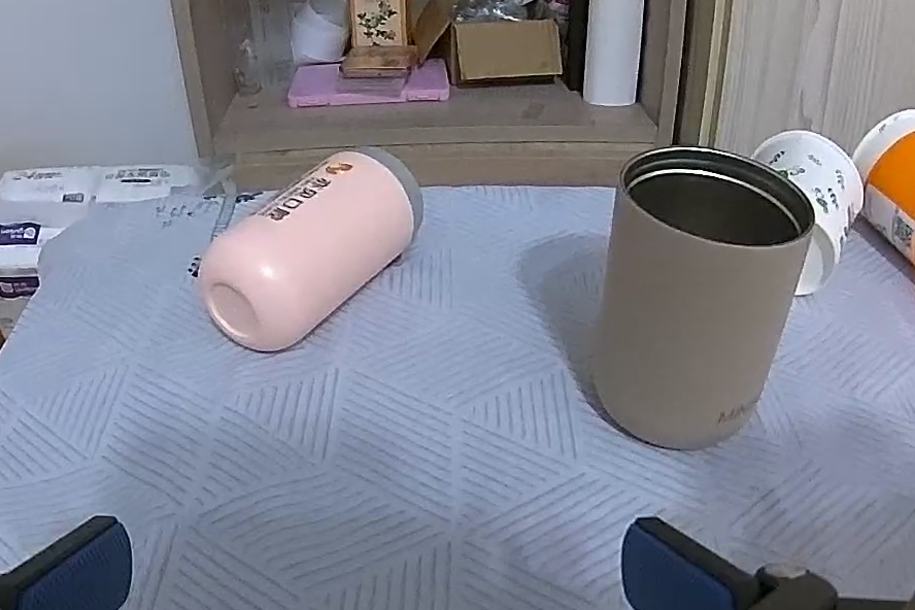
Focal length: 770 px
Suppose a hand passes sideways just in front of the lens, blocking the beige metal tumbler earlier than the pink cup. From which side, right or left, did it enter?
right
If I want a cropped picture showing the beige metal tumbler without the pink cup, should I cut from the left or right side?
left
